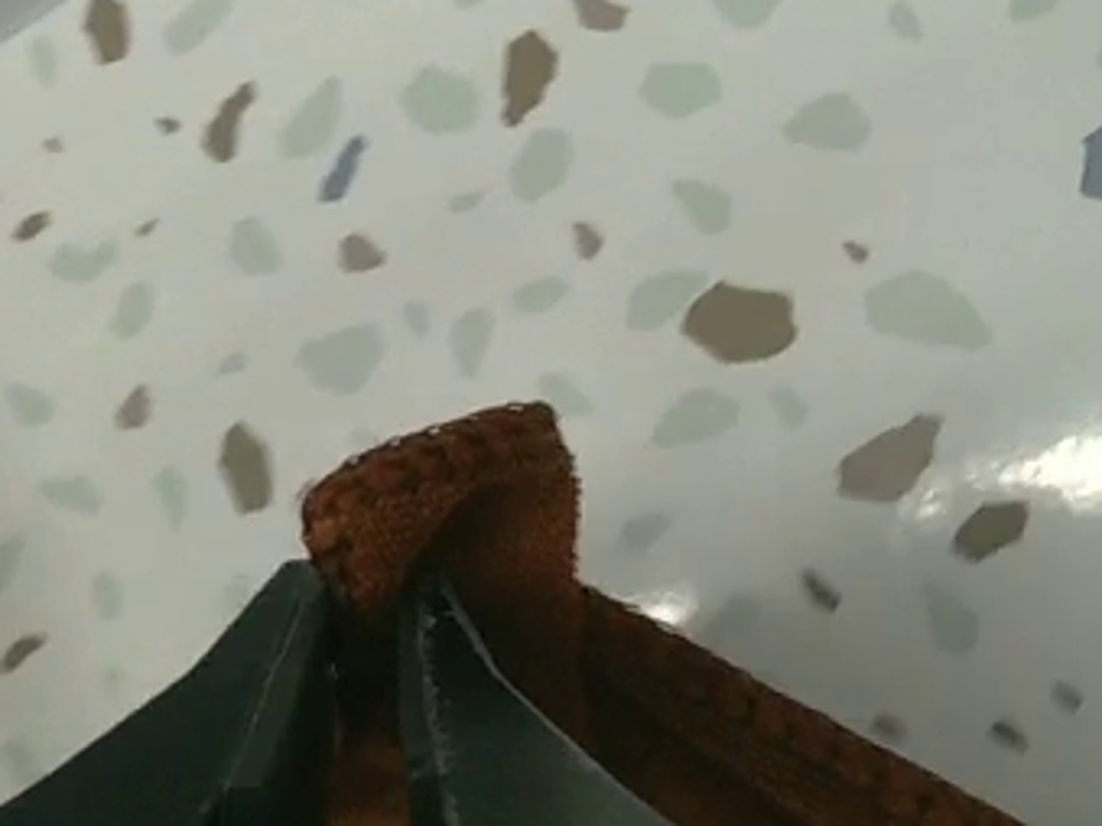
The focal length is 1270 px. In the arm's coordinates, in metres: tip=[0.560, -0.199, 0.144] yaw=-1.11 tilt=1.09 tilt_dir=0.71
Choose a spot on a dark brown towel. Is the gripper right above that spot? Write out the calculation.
Dark brown towel: pixel (472, 499)
Spot straight below the gripper: (625, 607)
Offset right in the picture ~ 0.016 m (measured in the arm's xy plane; from this camera angle, the point appears left of the landing spot)
Offset up in the picture ~ 0.009 m
Picture right, in the arm's axes = (cos(yaw), sin(yaw)) = (cos(-1.11), sin(-1.11)) = (0.445, -0.896)
Picture up, in the arm's axes = (-sin(yaw), cos(yaw)) = (0.896, 0.445)
Move = offset right * picture right + offset up * picture up = 0.016 * (0.445, -0.896) + 0.009 * (0.896, 0.445) = (0.015, -0.010) m
New position = tip + move = (0.560, -0.199) + (0.015, -0.010) = (0.575, -0.209) m
Distance to move = sqrt(0.015**2 + (-0.010)**2) = 0.018 m
Lined up (within 0.02 m)? 0.018 < 0.02, so yes
